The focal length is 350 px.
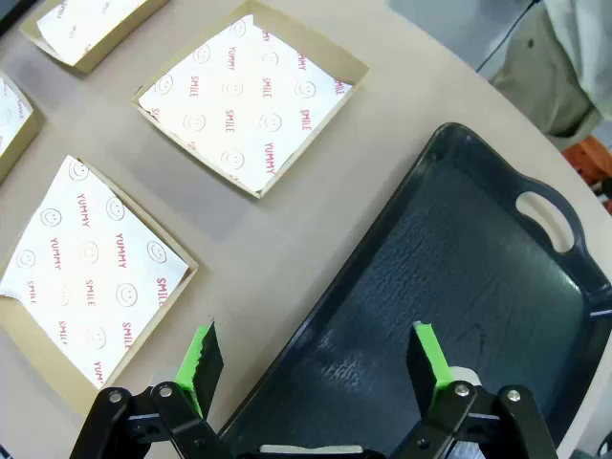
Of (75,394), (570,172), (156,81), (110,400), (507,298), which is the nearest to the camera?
(110,400)

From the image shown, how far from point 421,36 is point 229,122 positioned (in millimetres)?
218

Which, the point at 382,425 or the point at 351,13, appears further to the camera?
the point at 351,13

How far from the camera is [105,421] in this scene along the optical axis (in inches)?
2.88

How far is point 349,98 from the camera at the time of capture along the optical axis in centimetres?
26.0

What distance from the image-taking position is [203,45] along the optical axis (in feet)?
0.81

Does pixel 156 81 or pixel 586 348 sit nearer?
pixel 156 81

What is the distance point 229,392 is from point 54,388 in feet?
0.43

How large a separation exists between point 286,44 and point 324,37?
0.119 feet

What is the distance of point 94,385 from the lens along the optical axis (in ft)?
0.69

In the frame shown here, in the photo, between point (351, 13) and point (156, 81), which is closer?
point (156, 81)

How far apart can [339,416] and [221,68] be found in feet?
0.95

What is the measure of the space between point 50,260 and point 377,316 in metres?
0.26

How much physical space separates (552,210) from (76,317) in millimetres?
436

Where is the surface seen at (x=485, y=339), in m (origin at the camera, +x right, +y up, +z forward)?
(0.146, -0.086, 0.256)

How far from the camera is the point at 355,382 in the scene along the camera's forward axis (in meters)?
0.24

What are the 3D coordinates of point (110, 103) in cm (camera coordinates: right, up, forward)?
(-17.2, 11.5, 24.9)

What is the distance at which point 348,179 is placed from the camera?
0.872 ft

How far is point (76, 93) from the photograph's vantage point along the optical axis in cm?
24.6

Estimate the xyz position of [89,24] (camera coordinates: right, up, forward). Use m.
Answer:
(-0.227, 0.218, 0.254)

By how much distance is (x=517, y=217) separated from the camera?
0.927ft

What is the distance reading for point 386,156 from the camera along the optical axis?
27.3 cm

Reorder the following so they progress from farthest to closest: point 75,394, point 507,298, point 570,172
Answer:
point 570,172 > point 507,298 > point 75,394
